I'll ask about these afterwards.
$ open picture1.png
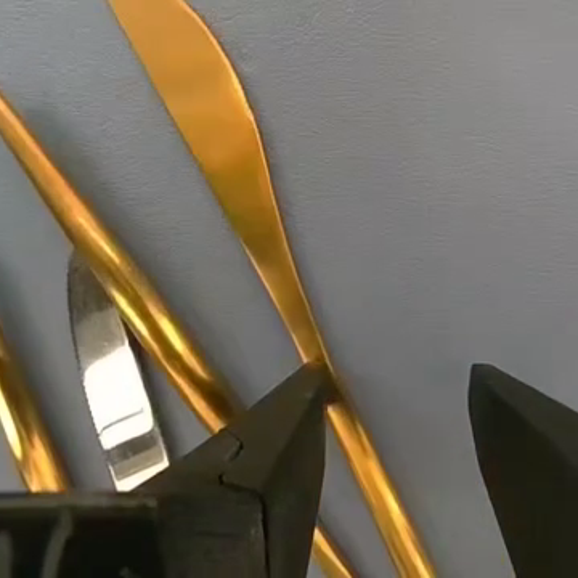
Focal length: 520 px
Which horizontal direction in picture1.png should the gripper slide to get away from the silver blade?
right

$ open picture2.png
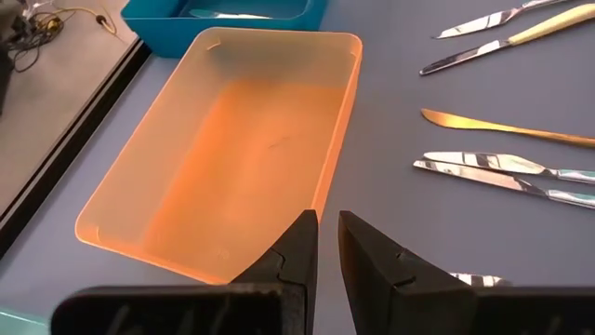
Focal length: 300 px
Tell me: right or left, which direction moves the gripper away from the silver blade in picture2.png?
left

